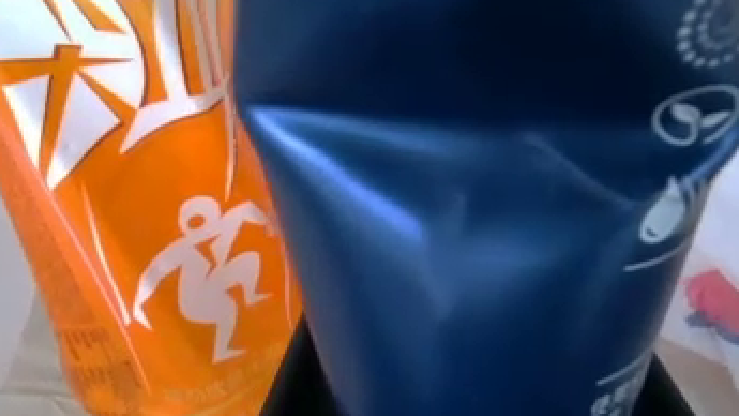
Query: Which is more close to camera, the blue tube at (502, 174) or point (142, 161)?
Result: It looks like the blue tube at (502, 174) is nearer.
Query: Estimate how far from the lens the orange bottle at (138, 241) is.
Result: It's about 13.4 centimeters away.
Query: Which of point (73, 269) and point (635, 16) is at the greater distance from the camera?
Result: The farther one is point (73, 269).
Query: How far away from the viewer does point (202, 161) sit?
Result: The depth is 13.1 centimeters.
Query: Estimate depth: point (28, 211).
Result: 13.3 centimeters.
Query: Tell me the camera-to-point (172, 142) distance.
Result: 12.6 centimeters.
